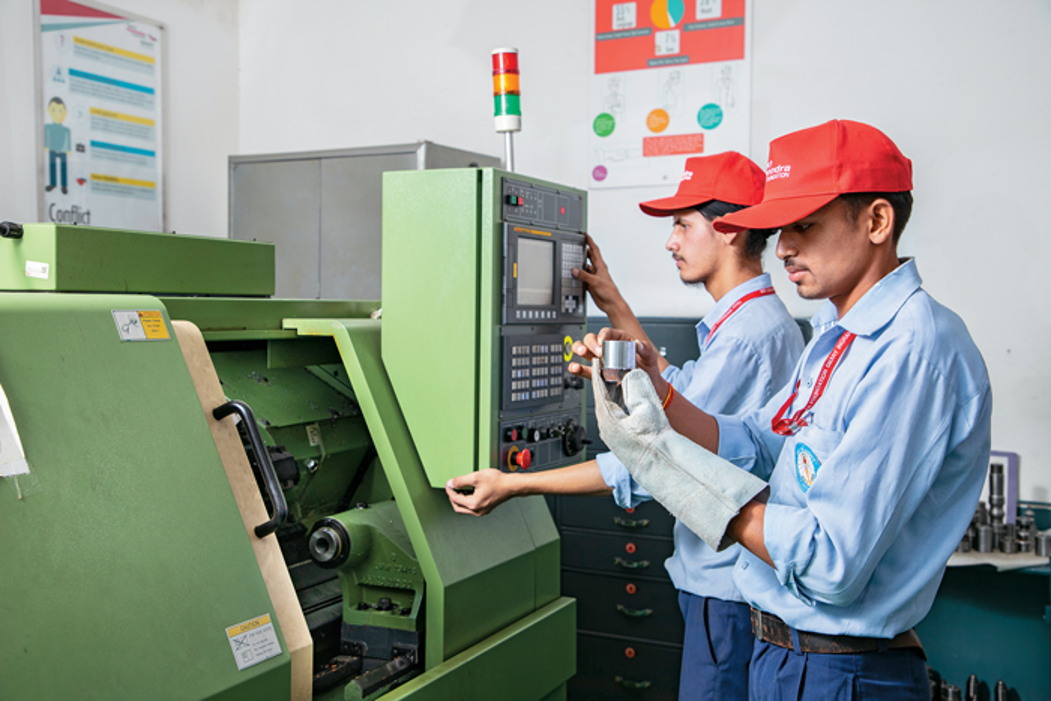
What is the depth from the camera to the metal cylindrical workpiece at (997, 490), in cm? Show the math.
Opposite edges: (996, 463), (996, 524)
True size parallel to the image plane: about 20.7 cm
Apparent size = 524 - 463 = 61 px
Focal length: about 840 px
Depth = focal length * true size / apparent size = 840 * 20.7 / 61 = 285.0 cm
